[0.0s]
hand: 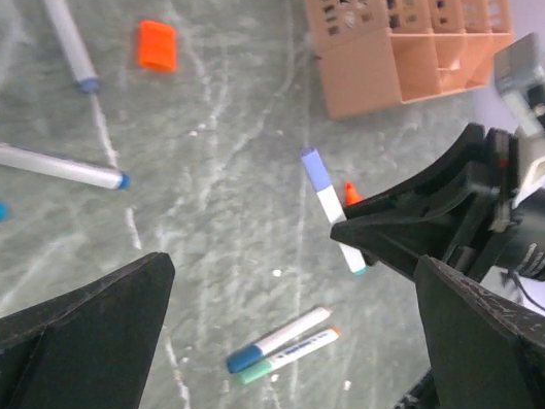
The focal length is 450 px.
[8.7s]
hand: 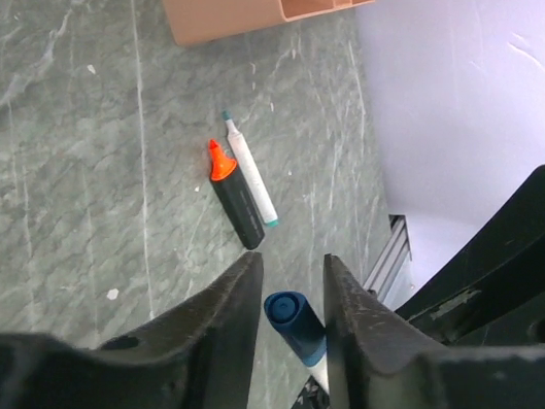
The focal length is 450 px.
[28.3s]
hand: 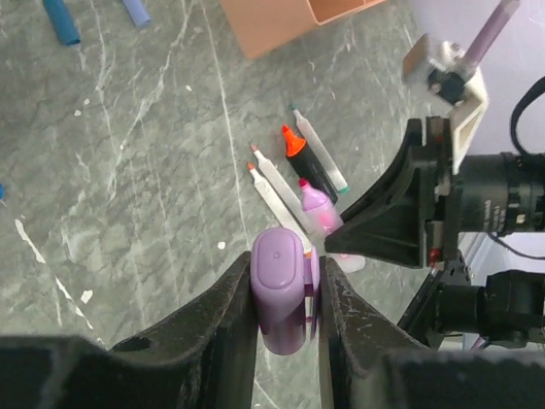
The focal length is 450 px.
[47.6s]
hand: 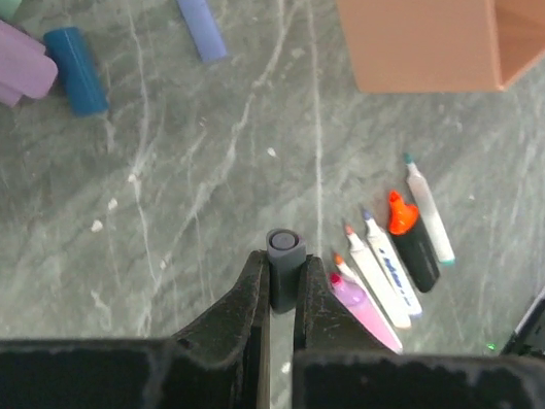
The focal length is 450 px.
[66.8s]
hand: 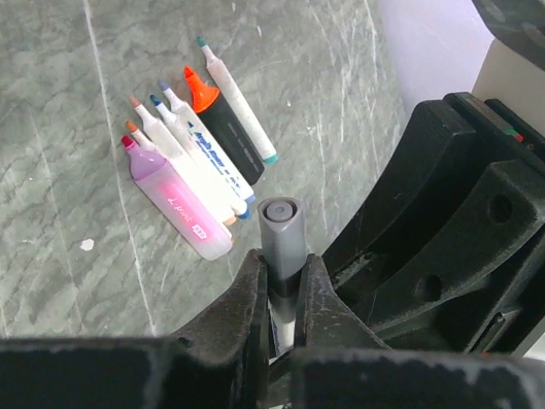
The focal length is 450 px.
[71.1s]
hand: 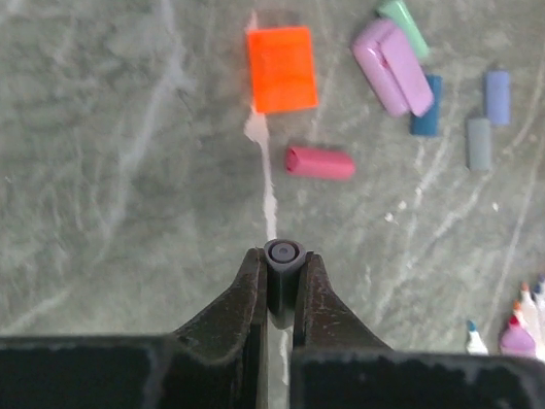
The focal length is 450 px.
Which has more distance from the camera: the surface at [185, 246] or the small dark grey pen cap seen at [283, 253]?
the surface at [185, 246]

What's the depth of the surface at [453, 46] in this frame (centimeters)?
22.9 cm

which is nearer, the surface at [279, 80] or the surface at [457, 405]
the surface at [457, 405]

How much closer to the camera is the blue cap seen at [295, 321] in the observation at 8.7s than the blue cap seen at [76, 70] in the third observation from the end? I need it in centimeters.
4.2 cm

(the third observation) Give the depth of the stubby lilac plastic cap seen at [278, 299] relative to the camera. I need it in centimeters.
11.2 cm

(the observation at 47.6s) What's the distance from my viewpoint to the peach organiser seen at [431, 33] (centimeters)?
21.1 cm

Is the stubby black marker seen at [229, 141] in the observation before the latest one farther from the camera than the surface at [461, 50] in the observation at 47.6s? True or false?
true

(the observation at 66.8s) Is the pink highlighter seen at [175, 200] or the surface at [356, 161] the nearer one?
the pink highlighter seen at [175, 200]

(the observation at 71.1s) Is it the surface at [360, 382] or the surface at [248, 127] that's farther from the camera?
the surface at [248, 127]

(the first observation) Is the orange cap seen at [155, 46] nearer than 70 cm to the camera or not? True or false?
true

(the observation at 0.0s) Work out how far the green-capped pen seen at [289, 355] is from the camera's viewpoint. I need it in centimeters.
40.5 cm

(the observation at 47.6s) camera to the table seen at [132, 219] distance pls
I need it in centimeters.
19.6 cm

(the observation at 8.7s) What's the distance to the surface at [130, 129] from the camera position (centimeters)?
28.4 cm

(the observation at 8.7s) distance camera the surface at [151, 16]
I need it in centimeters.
29.9 cm

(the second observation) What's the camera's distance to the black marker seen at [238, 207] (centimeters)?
35.6 cm

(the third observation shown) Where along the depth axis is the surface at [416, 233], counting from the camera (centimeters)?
31.8 cm

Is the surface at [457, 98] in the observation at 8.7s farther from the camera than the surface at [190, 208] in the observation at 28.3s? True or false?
true

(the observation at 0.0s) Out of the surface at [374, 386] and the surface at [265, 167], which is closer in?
the surface at [265, 167]

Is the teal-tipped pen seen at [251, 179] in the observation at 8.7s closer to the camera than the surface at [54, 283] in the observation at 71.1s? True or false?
false

